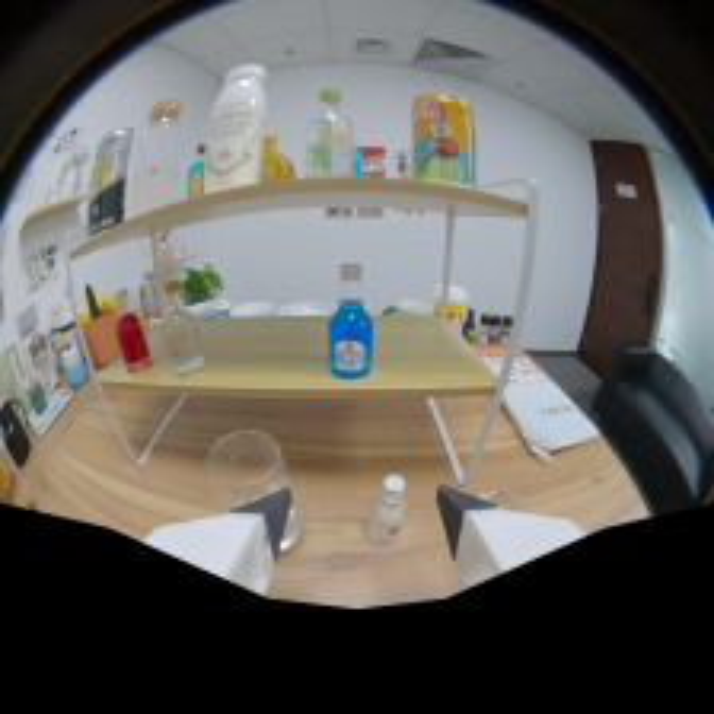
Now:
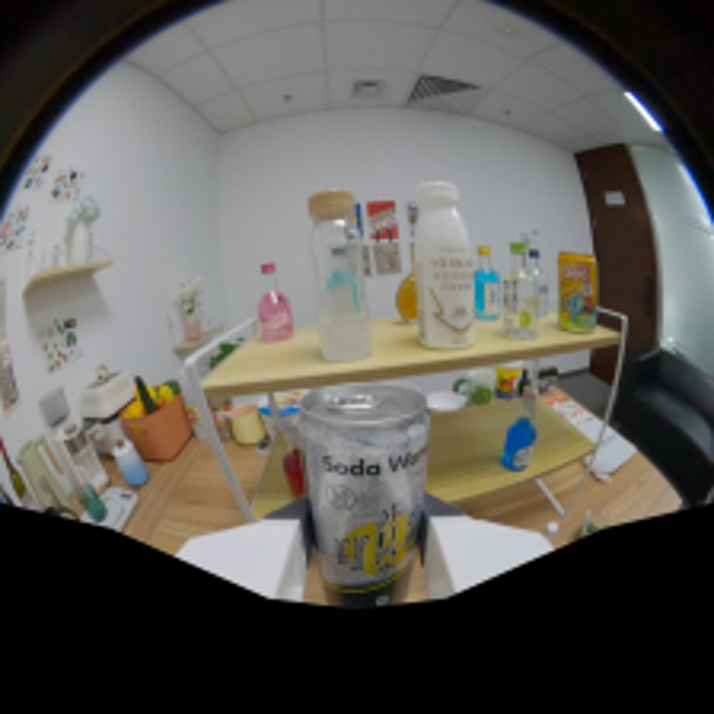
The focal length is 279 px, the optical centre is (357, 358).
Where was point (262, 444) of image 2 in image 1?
hidden
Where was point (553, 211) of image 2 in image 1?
[557, 186]
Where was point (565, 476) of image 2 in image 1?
[485, 436]
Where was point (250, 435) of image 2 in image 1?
hidden
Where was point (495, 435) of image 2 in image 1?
hidden
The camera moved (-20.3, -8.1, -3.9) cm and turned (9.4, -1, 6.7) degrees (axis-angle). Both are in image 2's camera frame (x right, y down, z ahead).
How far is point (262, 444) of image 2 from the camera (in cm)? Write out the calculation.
Same point in image 1: hidden, so can't triangulate
Depth: about 67.6 cm
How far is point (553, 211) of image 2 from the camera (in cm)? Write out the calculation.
Same point in image 1: (557, 186)
Lens distortion: too large to triangulate
Depth: about 182.3 cm
